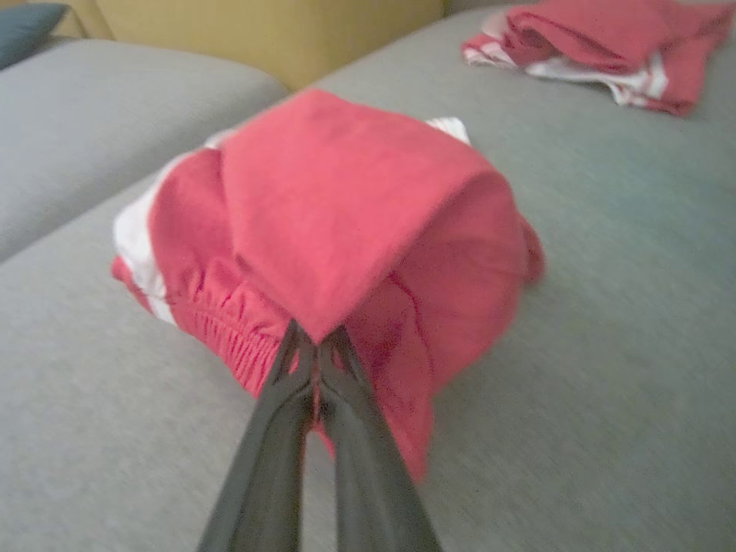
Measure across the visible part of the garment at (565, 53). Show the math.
Actual size ≈ 20.1 cm
Edges: (463, 49), (706, 59)
Size in pixels = sqrt((706 - 463)^2 + (59 - 49)^2) = 243 px
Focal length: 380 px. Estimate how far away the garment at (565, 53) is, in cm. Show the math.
Depth = focal length * actual size / size in pixels = 380 * 20.1 / 243 = 31.4 cm
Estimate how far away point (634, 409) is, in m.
0.156
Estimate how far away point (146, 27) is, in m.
0.999
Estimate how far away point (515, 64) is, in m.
0.334
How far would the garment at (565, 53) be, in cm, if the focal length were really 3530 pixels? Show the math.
Depth = focal length * actual size / size in pixels = 3530 * 20.1 / 243 = 292.0 cm
